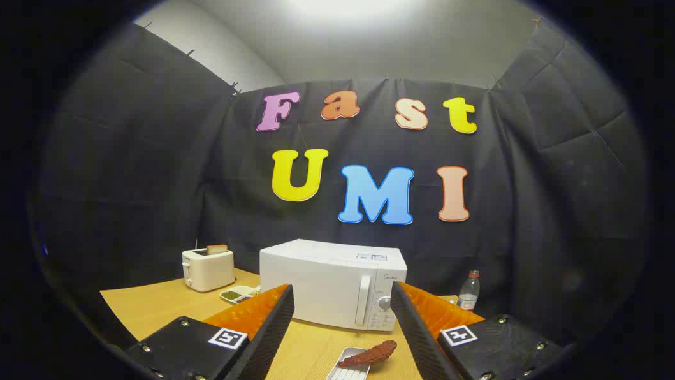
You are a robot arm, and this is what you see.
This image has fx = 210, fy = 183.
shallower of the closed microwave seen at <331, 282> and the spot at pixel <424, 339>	the spot at pixel <424, 339>
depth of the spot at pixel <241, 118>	121.7 centimeters
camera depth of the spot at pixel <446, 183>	88.5 centimeters
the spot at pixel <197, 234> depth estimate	103.2 centimeters
